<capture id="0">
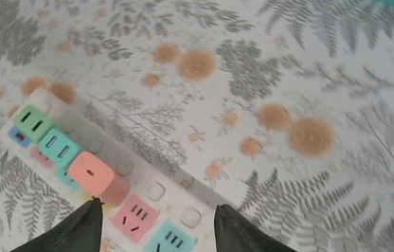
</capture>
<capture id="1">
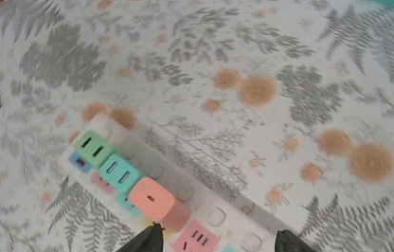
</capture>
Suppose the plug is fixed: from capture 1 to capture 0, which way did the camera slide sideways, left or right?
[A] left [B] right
B
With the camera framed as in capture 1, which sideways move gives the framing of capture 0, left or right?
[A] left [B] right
B
